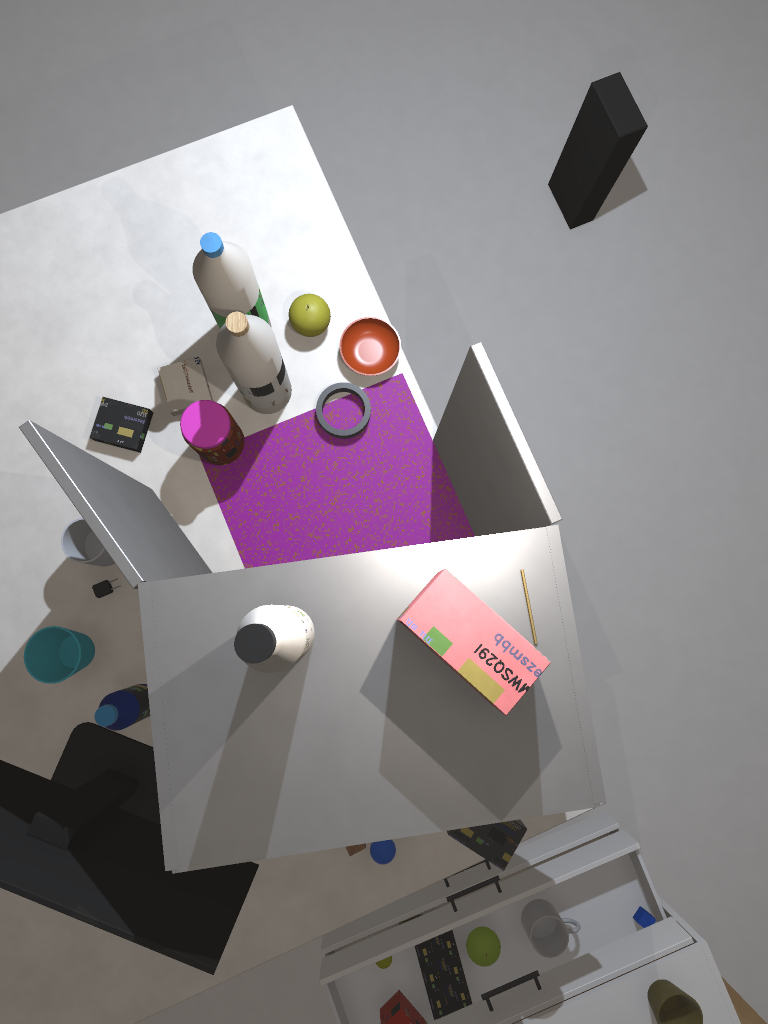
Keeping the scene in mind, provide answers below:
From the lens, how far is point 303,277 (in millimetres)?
1326

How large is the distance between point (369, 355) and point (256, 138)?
47.6cm

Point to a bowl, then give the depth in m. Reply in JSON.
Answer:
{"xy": [370, 346], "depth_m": 1.307}

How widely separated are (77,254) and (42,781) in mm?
912

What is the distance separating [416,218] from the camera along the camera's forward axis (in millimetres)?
2330

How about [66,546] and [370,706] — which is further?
[66,546]

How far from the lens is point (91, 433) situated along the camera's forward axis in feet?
4.101

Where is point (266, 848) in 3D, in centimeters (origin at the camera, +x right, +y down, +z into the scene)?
(-12.2, 34.9, 74.7)

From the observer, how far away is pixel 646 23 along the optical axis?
2.446 metres

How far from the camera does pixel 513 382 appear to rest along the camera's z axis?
7.430ft

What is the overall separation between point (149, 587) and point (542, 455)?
165.6 centimetres

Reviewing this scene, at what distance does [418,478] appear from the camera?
1.281 metres

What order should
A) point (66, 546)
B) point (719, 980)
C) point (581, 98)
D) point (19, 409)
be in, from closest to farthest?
point (66, 546) → point (19, 409) → point (719, 980) → point (581, 98)

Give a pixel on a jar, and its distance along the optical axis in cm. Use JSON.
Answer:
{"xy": [212, 432], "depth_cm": 114.5}

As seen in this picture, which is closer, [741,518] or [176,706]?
[176,706]

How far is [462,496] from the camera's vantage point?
123.1 centimetres

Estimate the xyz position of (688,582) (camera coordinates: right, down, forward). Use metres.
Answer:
(0.927, 0.215, 2.194)

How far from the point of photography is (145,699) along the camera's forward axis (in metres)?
1.154

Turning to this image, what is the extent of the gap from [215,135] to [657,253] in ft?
5.101
